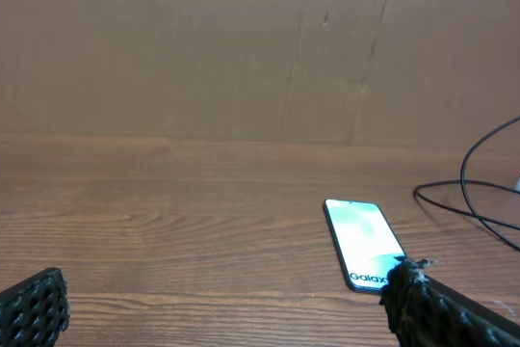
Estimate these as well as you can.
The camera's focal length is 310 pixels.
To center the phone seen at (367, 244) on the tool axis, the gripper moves 176 mm to the right and 162 mm down.
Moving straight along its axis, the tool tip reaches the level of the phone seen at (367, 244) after 221 mm.
